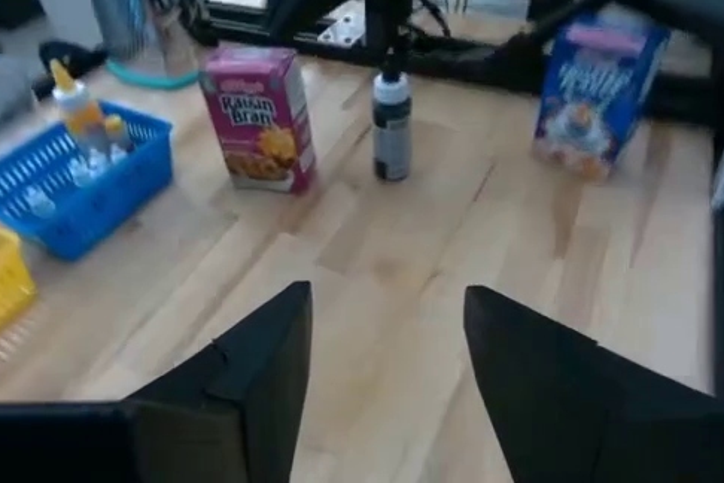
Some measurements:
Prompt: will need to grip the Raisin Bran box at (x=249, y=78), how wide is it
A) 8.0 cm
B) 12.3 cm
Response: A)

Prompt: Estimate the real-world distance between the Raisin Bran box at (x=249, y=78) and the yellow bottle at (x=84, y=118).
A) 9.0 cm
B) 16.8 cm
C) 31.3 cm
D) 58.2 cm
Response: B)

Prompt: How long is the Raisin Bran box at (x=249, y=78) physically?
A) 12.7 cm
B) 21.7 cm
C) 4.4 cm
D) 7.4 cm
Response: A)

